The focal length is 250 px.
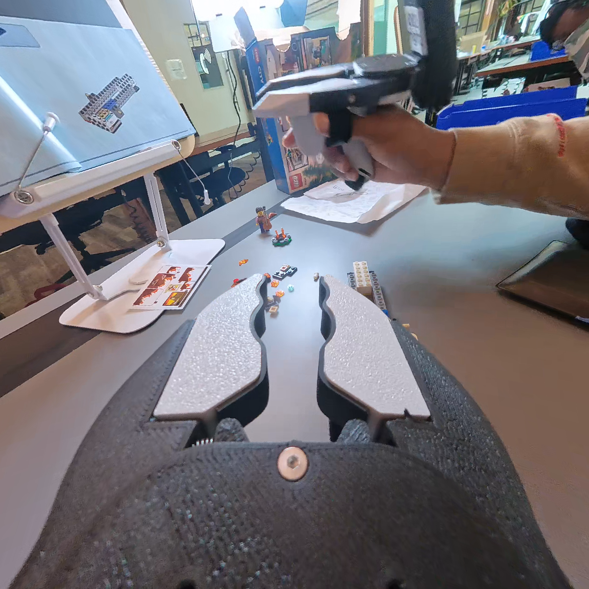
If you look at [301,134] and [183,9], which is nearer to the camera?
[301,134]

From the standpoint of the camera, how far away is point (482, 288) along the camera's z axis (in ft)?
0.825

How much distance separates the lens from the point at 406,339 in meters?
0.086

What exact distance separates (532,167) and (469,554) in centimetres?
32.5

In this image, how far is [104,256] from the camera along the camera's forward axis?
1.968m

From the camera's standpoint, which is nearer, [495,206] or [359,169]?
[359,169]

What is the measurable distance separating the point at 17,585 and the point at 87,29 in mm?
448

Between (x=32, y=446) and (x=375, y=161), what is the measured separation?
0.423 metres

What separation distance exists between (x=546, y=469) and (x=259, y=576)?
188mm

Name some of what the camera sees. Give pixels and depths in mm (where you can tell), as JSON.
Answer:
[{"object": "sticker sheet", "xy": [172, 286], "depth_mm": 351}, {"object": "white booklet stand", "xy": [127, 306], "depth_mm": 333}, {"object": "lego box", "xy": [277, 148]}, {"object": "minifigure", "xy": [263, 220], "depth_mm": 430}, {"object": "dark flat tray", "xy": [548, 286], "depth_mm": 221}, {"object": "small campfire build", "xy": [282, 239], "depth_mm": 401}]

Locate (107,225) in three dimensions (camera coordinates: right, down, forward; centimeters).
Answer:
(-241.7, -89.3, 318.9)

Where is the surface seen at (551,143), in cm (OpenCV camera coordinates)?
(23.7, -13.9, 22.8)

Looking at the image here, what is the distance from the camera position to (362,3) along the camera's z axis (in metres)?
0.462

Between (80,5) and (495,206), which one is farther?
(495,206)

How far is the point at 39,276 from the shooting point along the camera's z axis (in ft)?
7.692

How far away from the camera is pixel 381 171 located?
0.932 feet

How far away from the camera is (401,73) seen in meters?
0.205

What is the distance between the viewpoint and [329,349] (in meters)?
0.082
